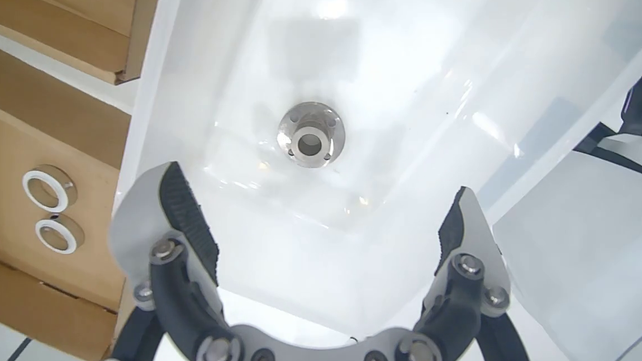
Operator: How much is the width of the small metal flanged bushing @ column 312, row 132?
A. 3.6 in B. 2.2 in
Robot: B. 2.2 in
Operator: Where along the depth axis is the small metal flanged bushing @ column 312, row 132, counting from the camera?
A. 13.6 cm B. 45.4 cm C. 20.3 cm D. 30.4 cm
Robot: C. 20.3 cm
